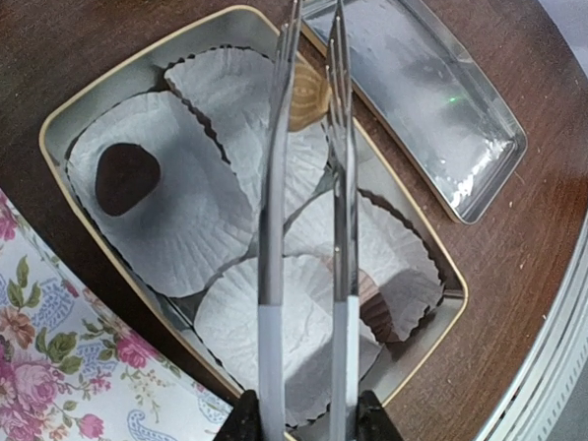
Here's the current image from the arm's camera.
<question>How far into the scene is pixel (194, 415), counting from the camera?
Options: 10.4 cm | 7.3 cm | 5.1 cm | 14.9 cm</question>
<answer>14.9 cm</answer>
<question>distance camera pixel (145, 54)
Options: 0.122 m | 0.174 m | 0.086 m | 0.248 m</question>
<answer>0.122 m</answer>
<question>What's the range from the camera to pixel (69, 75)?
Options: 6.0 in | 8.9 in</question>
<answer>6.0 in</answer>
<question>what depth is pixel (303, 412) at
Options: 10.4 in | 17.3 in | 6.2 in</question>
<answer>6.2 in</answer>
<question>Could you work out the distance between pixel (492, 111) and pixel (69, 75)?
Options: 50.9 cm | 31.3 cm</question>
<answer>31.3 cm</answer>
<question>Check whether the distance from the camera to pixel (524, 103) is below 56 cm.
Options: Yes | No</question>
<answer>Yes</answer>
